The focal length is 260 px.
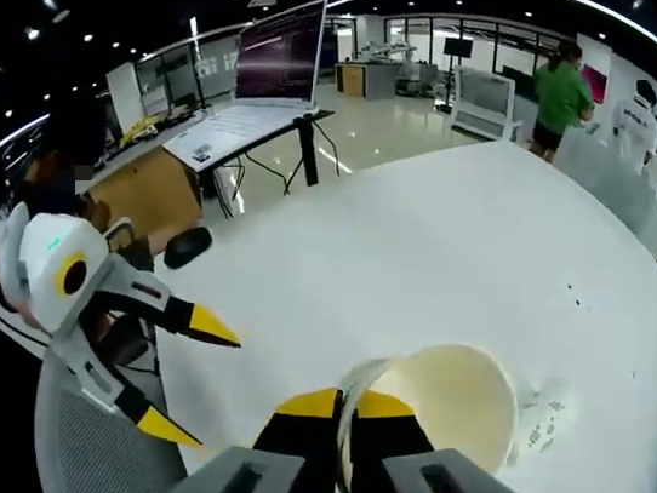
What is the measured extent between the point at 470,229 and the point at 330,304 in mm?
285

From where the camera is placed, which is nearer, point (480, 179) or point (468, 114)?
point (480, 179)

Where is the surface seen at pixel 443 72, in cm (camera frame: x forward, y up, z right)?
(385.3, 356.9, 220.5)

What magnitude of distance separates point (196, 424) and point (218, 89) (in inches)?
241.81

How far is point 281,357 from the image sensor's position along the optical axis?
0.27 meters

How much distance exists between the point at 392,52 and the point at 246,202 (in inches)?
167.48

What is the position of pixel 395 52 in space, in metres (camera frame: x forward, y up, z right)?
(3.719, 3.758, 1.203)

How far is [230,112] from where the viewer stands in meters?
0.57

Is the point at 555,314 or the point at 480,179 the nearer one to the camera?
the point at 555,314

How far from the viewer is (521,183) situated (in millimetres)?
526

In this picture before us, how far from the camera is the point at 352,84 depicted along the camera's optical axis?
4089mm

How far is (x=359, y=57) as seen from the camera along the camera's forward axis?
4.04 m

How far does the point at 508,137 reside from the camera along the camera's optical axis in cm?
129.9

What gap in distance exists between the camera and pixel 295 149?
2.54 m

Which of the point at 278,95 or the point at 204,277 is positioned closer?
the point at 204,277

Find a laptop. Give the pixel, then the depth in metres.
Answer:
(272, 69), 0.462 metres

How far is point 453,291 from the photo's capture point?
0.32 metres

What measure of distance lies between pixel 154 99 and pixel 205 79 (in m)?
1.24
